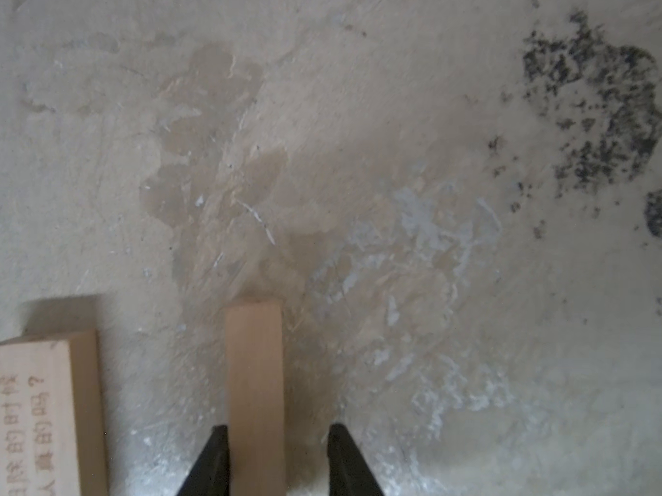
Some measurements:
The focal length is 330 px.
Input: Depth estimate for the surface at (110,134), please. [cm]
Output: 9.8 centimeters
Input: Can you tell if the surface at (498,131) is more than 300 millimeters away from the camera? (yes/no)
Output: no
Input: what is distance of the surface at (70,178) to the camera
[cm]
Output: 9.5 centimeters
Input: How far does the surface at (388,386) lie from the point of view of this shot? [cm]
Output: 11.3 centimeters
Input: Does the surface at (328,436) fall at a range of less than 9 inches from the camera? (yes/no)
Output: yes
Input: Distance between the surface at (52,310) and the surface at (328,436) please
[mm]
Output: 95 millimeters
